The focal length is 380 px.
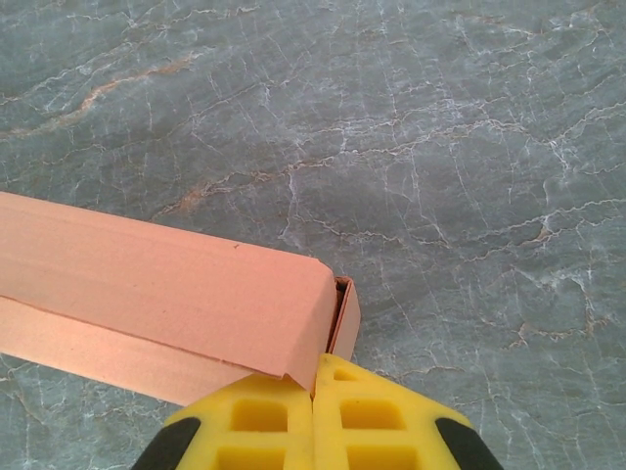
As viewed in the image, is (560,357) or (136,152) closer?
(560,357)

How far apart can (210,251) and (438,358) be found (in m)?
0.139

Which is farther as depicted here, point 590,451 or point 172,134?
point 172,134

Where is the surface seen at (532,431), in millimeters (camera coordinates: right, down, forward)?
(98, 91, 172)

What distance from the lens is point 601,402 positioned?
0.561 feet

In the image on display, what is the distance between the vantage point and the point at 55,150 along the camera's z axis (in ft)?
0.839

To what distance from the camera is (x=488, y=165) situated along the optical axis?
209 millimetres

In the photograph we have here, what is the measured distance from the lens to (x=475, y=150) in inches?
8.36

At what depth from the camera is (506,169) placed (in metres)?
0.207

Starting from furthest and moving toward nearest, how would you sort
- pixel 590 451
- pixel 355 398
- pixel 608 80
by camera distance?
1. pixel 608 80
2. pixel 590 451
3. pixel 355 398

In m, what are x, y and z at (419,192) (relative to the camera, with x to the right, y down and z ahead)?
(0.056, -0.022, 0.211)

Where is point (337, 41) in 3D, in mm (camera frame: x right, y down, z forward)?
(14, -123, 246)

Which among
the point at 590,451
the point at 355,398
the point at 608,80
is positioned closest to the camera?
the point at 355,398

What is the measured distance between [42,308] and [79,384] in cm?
15.6

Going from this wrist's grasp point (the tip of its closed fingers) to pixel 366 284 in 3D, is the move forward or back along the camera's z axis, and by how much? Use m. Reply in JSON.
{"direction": "forward", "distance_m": 0.108}

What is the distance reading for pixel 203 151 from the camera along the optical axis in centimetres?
23.8

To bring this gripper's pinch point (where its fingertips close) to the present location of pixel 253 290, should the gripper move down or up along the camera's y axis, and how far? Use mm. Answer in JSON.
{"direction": "up", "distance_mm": 22}

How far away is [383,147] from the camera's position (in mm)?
221

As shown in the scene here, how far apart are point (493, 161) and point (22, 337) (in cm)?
21.7

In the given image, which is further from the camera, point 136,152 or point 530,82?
point 136,152

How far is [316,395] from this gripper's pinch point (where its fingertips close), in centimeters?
2.2

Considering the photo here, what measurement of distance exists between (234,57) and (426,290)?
19.4 centimetres

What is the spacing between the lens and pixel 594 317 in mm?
181

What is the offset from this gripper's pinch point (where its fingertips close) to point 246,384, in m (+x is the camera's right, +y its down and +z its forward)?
(-0.014, -0.005, -0.017)

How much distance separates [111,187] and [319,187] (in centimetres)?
13.3

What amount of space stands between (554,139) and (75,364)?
9.38 inches

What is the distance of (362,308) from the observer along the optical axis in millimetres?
198
